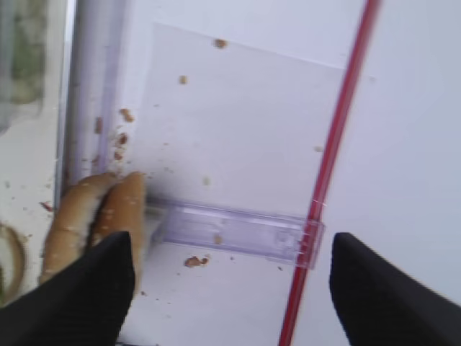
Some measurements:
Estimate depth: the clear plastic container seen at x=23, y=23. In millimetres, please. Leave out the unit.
222
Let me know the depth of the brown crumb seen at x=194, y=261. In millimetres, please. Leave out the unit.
280
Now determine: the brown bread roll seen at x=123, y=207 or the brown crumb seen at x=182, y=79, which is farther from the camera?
brown crumb
